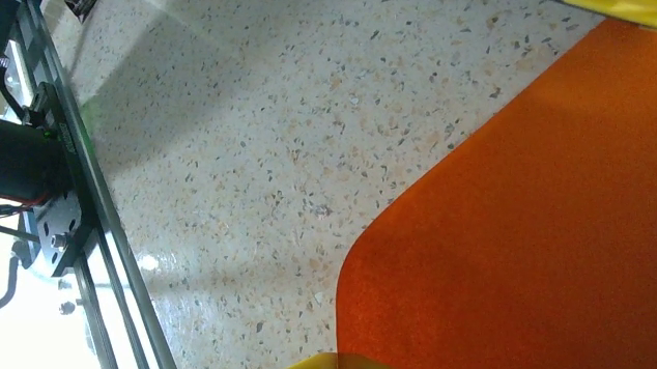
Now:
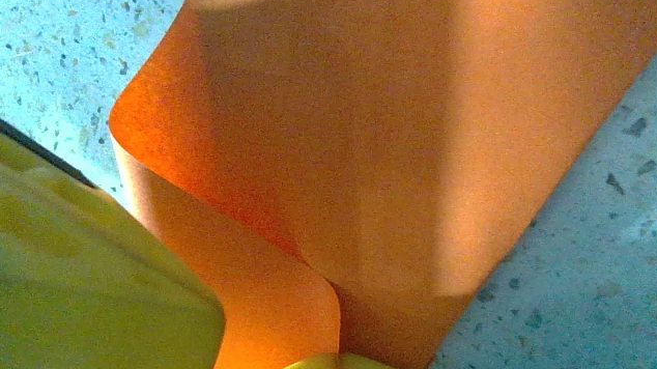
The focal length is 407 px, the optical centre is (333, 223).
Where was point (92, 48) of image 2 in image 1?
[467, 72]
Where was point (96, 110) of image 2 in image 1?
[454, 121]
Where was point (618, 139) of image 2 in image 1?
out of view
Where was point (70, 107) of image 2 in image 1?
[428, 114]
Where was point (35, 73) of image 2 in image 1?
[401, 82]
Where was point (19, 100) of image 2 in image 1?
[377, 100]
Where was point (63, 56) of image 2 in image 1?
[435, 74]
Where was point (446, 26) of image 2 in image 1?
out of view
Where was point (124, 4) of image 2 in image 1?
[514, 43]
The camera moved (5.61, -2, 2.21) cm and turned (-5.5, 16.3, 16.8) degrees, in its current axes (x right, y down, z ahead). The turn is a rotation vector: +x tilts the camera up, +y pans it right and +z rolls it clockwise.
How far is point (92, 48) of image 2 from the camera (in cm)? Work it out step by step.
Same point in image 1: (467, 72)
Lens distortion: small
Corrected for the turn = (467, 72) rotated by (5.5, -16.3, -16.8) degrees = (297, 16)
Shift in x = 297 − 92 = 205 px
Pixels from centre = 297 − 333 = -36 px
Depth = (focal length × move right − pixels from centre × move ahead) / shift = (407 × 5.61 − (-36) × 2.21) / 205 = (2283.27 − (-79.56)) / 205 = 2362.83 / 205 = 11.5 cm
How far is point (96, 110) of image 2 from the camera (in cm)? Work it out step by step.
Same point in image 1: (454, 121)
Lens distortion: small
Corrected for the turn = (454, 121) rotated by (5.5, -16.3, -16.8) degrees = (298, 68)
Shift in x = 298 − 96 = 202 px
Pixels from centre = 298 − 333 = -35 px
Depth = (focal length × move right − pixels from centre × move ahead) / shift = (407 × 5.61 − (-35) × 2.21) / 202 = (2283.27 − (-77.35)) / 202 = 2360.62 / 202 = 11.7 cm
